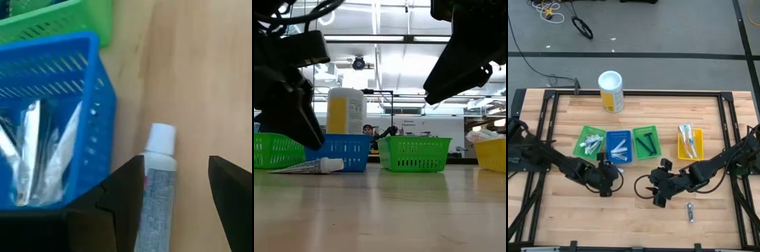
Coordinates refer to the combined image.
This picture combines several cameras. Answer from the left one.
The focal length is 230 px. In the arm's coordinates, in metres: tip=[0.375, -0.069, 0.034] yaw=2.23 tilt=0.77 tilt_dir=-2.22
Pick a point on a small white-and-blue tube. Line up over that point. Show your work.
Small white-and-blue tube: pixel (159, 183)
Where the gripper would land: (188, 180)
Offset right in the picture ~ -0.015 m
Offset up in the picture ~ -0.003 m
Picture right, in the arm's axes = (cos(yaw), sin(yaw)) = (cos(2.23), sin(2.23)) = (-0.612, 0.790)
Picture up, in the arm's axes = (-sin(yaw), cos(yaw)) = (-0.790, -0.612)
Move = offset right * picture right + offset up * picture up = -0.015 * (-0.612, 0.790) + (-0.003) * (-0.790, -0.612) = (0.012, -0.010) m
Goal = tip + move = (0.375, -0.069) + (0.012, -0.010) = (0.387, -0.079) m
Length of the move = sqrt(0.012**2 + (-0.010)**2) = 0.016 m
Already lined up (within 0.02 m)? 0.016 < 0.02, so yes
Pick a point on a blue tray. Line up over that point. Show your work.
Blue tray: pixel (14, 126)
Where the gripper would land: (188, 180)
Offset right in the picture ~ -0.141 m
Offset up in the picture ~ 0.048 m
Picture right, in the arm's axes = (cos(yaw), sin(yaw)) = (cos(2.23), sin(2.23)) = (-0.612, 0.790)
Picture up, in the arm's axes = (-sin(yaw), cos(yaw)) = (-0.790, -0.612)
Move = offset right * picture right + offset up * picture up = -0.141 * (-0.612, 0.790) + 0.048 * (-0.790, -0.612) = (0.048, -0.141) m
Goal = tip + move = (0.375, -0.069) + (0.048, -0.141) = (0.423, -0.210) m
Length of the move = sqrt(0.048**2 + (-0.141)**2) = 0.149 m
Already lined up (within 0.02 m)? 0.149 >= 0.02, so no
